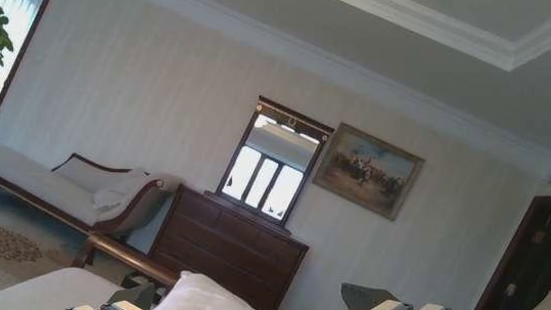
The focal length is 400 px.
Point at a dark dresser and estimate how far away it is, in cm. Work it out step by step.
Location: (209, 236)
Opposite edges: (166, 219), (291, 279)
Size in the image = √((291 - 166)² + (279 - 219)²) = 139 px
True size ≈ 112.7 cm
Distance = focal length · true size / size in the image = 400 · 112.7 / 139 = 324.3 cm
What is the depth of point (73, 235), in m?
3.519
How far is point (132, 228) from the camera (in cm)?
339.6
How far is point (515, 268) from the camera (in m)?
3.362
